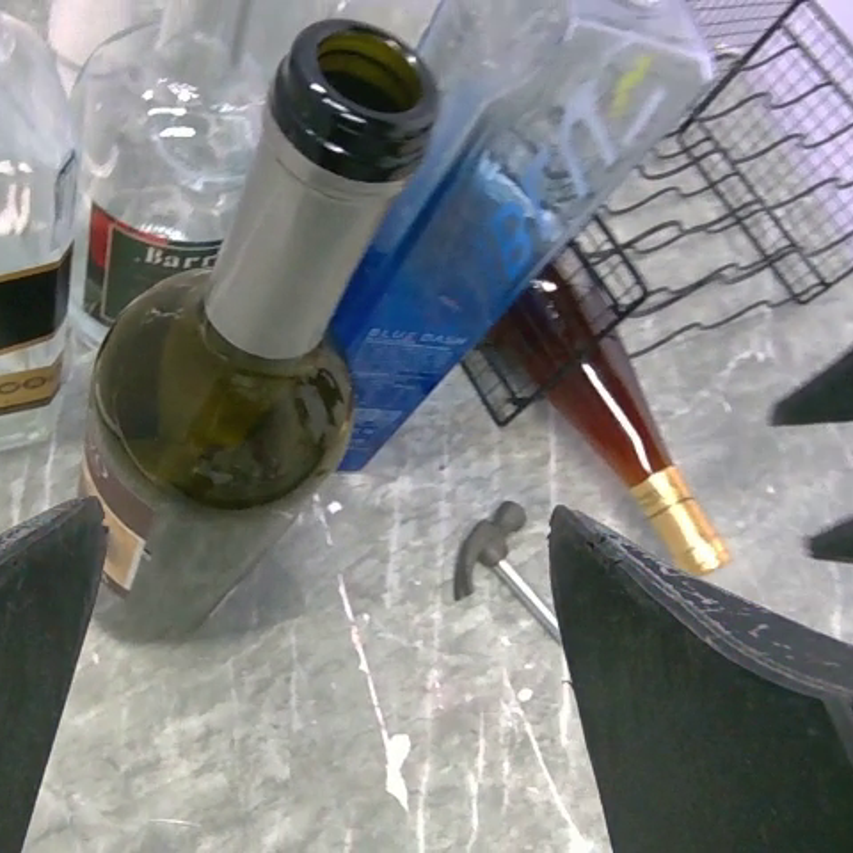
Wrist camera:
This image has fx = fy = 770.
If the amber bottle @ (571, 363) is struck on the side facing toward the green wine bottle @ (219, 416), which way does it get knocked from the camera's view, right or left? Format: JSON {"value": "right"}
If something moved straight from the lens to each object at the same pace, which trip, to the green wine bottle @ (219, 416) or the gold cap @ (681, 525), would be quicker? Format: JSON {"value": "the green wine bottle"}
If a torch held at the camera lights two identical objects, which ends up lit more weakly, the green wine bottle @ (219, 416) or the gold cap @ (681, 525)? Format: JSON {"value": "the gold cap"}
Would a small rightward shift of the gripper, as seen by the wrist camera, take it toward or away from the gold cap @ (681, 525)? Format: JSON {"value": "toward"}
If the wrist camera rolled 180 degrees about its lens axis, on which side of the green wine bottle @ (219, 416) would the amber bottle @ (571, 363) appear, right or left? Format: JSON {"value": "left"}
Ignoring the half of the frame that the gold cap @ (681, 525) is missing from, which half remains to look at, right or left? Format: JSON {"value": "right"}
